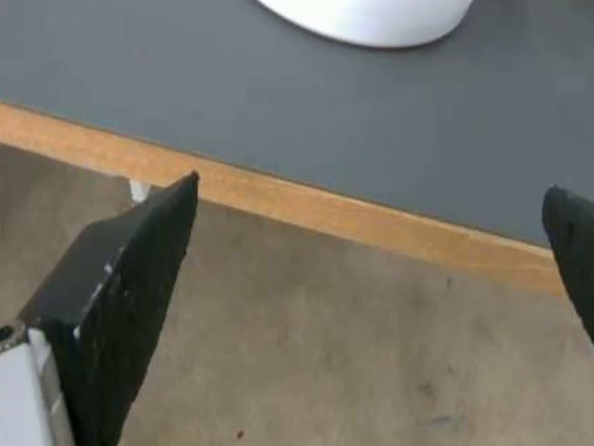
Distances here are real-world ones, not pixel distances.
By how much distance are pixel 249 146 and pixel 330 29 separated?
3.30 inches

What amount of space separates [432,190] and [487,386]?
90.0cm

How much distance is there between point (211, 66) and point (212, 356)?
0.76m

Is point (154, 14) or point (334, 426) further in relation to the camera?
point (334, 426)

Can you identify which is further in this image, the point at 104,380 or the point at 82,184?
the point at 82,184

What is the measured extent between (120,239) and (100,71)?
154 mm

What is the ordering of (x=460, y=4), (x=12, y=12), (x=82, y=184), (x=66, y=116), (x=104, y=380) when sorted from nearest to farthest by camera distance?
(x=104, y=380) → (x=66, y=116) → (x=12, y=12) → (x=460, y=4) → (x=82, y=184)

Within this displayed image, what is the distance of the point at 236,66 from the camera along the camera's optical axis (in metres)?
0.24

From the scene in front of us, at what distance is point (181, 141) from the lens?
0.21 meters

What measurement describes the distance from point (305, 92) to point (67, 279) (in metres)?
0.17

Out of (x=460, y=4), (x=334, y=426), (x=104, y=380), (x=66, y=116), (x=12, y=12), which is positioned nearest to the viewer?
(x=104, y=380)

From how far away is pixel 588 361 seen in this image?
1061 mm

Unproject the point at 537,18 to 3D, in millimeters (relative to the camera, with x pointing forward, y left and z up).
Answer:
(327, -184, 118)

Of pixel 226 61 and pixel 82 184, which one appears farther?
pixel 82 184

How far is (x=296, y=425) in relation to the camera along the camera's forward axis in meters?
0.90

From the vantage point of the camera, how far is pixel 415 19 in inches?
10.16

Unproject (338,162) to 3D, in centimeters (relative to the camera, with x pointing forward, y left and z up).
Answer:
(21.9, -2.0, 2.2)

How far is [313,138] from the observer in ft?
0.74

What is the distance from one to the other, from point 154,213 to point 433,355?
0.99m

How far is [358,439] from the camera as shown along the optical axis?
895 millimetres

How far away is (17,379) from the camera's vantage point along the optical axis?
0.237 feet

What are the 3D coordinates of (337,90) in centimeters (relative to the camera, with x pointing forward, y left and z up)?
(24.6, -2.2, 5.5)

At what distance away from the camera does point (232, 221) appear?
112.5cm
